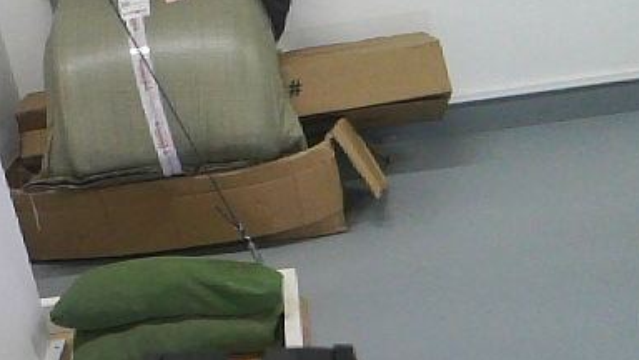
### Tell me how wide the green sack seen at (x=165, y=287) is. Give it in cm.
Best guess: 12.4 centimetres.

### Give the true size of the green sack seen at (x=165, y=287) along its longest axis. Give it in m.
Around 0.451 metres, longest side.

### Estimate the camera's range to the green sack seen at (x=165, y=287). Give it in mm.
The camera is 1623 millimetres from the green sack seen at (x=165, y=287).

